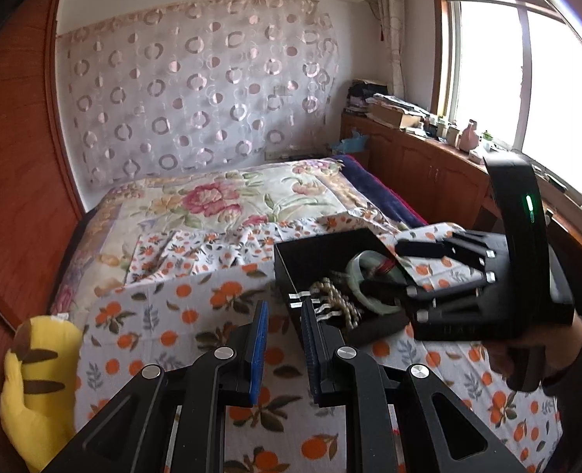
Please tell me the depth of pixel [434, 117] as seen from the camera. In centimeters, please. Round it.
146 cm
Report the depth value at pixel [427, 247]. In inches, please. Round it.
8 in
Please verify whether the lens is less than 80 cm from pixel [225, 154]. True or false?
false
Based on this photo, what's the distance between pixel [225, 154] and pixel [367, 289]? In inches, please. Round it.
78 in
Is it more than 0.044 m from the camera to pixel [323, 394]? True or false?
true
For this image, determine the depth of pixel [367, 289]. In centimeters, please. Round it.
18 cm
